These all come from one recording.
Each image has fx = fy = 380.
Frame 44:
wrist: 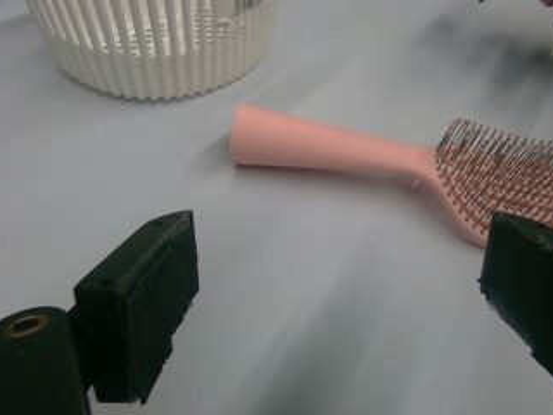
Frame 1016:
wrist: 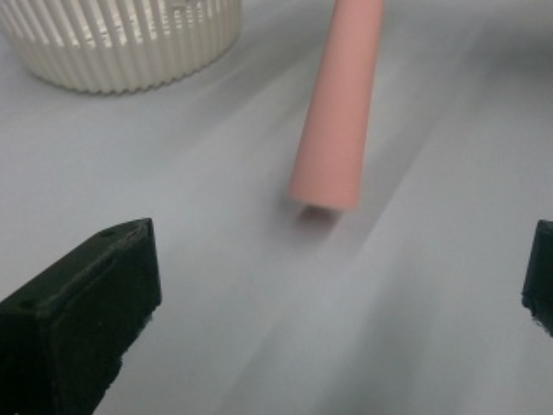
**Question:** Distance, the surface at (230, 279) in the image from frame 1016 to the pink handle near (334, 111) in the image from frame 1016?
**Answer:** 0.080 m.

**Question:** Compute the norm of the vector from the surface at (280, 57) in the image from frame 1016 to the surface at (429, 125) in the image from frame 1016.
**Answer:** 0.113 m.

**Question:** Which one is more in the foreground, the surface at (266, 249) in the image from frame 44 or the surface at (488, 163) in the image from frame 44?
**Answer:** The surface at (266, 249) in the image from frame 44.

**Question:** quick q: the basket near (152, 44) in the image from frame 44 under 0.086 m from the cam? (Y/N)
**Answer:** N.

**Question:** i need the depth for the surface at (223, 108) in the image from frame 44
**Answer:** 0.233 m.

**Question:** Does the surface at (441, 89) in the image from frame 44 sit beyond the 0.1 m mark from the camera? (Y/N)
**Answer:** Y.

